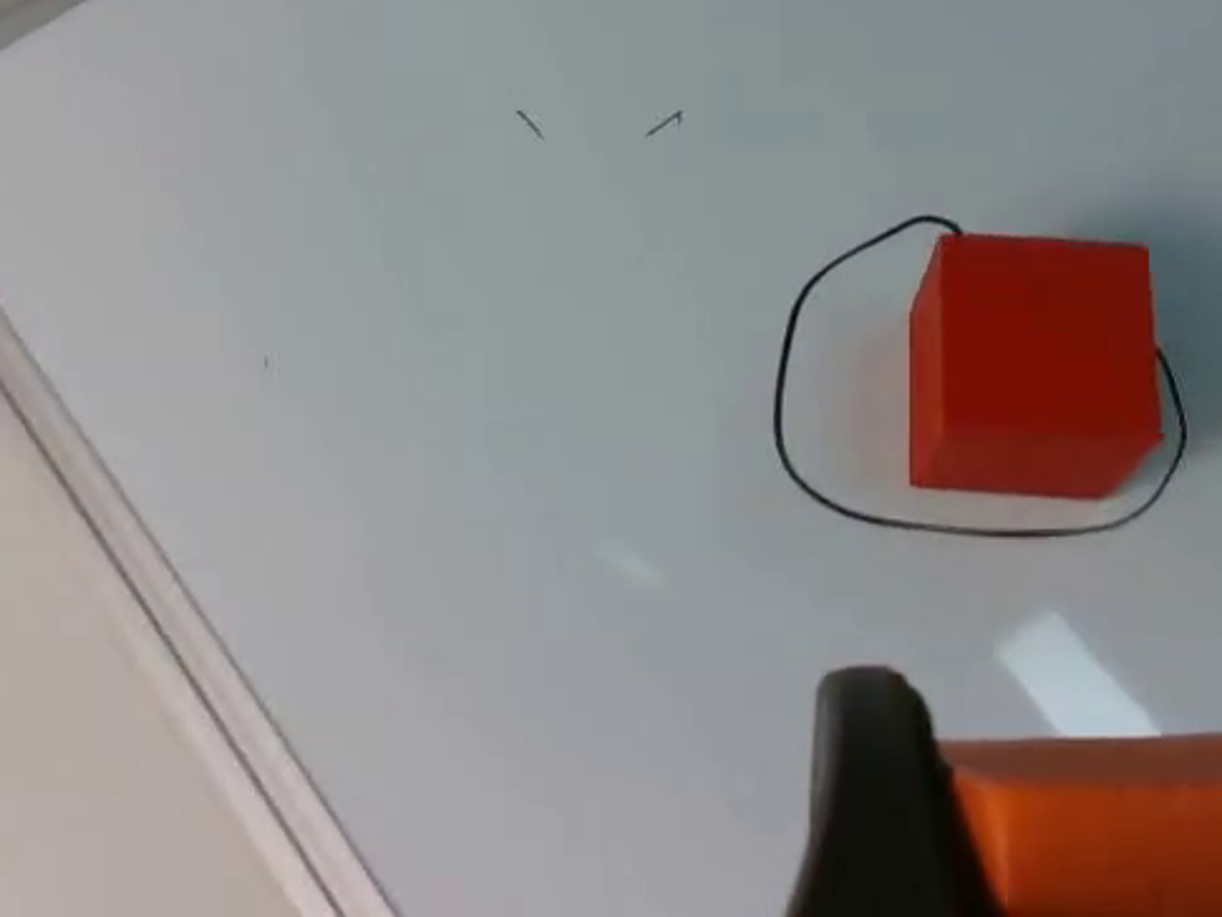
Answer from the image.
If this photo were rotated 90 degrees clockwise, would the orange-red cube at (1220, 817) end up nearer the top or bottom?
bottom
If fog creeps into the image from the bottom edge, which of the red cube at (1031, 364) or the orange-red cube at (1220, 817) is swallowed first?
the orange-red cube
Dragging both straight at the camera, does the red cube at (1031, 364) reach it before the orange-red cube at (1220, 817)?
no
